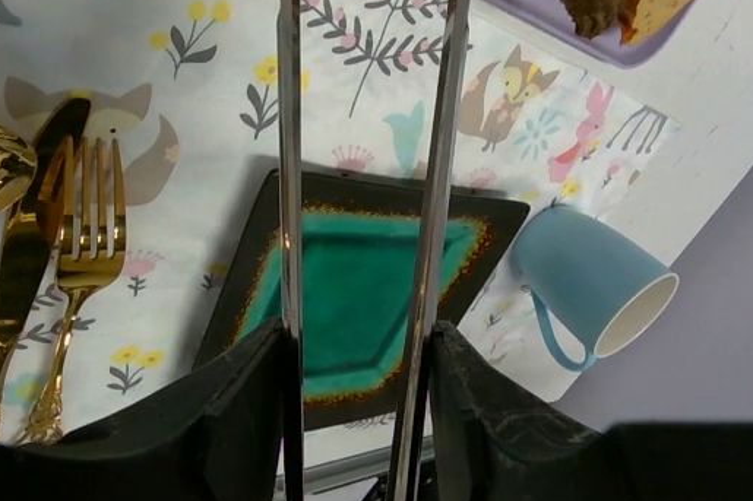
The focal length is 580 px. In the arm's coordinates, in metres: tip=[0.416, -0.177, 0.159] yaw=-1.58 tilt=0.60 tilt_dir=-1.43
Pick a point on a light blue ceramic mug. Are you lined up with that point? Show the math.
Light blue ceramic mug: at (581, 269)
Where the gripper would land if lowered straight down: (170, 99)
Gap right in the image ≈ 0.238 m
Gap up in the image ≈ -0.184 m
Image right, in the arm's axes = (cos(yaw), sin(yaw)) = (cos(-1.58), sin(-1.58)) = (-0.009, -1.000)
Image up, in the arm's axes = (-sin(yaw), cos(yaw)) = (1.000, -0.009)
Move = gap right * image right + gap up * image up = 0.238 * (-0.009, -1.000) + (-0.184) * (1.000, -0.009) = (-0.186, -0.236) m
Target = tip + move = (0.416, -0.177) + (-0.186, -0.236) = (0.230, -0.413) m
Length of the move = sqrt((-0.186)^2 + (-0.236)^2) = 0.300 m
Lined up (within 0.02 m)? 0.300 >= 0.02, so no
